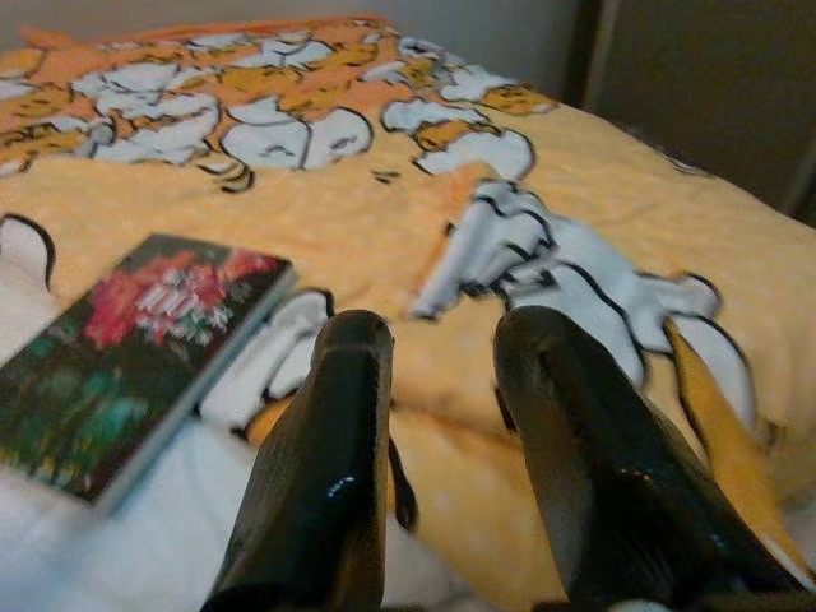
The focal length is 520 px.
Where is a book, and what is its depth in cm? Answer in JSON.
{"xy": [103, 385], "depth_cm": 30.9}
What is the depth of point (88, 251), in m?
0.408
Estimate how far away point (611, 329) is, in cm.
31.3
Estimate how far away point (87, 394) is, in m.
0.306
